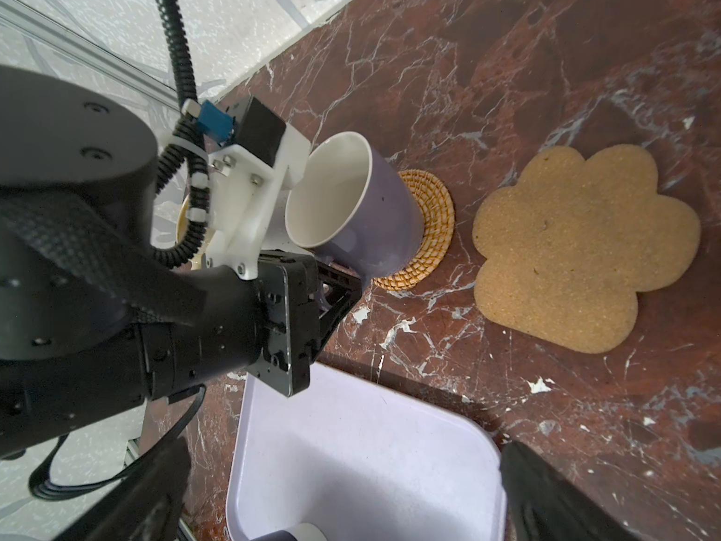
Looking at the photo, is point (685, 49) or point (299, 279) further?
point (685, 49)

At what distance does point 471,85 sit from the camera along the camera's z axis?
28.1 cm

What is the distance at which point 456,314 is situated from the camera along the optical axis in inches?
10.08

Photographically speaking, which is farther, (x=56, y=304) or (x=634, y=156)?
(x=634, y=156)

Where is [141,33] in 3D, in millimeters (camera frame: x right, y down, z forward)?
(-399, -404, 552)

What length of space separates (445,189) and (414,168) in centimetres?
4.3

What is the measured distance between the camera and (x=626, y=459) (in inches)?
7.22

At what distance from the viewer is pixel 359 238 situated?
0.700ft

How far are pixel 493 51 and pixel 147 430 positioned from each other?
2.617ft

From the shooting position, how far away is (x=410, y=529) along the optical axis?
24.7cm

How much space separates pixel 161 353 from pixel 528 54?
0.313 metres

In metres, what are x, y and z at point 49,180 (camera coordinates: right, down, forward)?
(-0.069, -0.019, 0.065)

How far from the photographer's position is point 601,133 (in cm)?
21.7

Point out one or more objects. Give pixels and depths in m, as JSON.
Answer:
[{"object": "lilac mug", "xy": [368, 210], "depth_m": 0.204}, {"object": "rattan coaster", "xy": [434, 226], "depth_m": 0.276}]

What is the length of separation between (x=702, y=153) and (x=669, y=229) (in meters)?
0.043

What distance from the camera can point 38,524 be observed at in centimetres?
55.7

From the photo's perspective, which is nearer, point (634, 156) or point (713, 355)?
point (713, 355)

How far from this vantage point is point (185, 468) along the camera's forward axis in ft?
0.289
